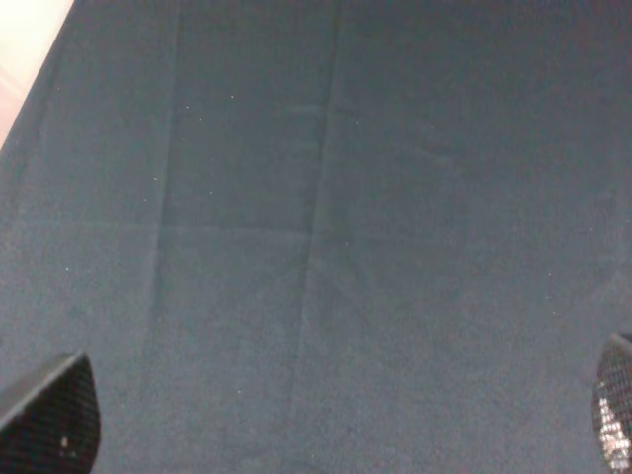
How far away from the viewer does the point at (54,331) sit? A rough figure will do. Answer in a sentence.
The point at (54,331) sits about 15 in away.
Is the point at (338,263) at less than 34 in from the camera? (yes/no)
yes
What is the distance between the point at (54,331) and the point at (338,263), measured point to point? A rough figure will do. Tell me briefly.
Best guess: 7 in.
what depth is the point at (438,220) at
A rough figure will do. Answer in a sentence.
The depth is 16 in.
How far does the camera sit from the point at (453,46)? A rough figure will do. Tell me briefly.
20 in.
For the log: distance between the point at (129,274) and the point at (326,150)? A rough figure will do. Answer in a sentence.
That's roughly 7 in.
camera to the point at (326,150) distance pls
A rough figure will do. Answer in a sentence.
That's 18 in.
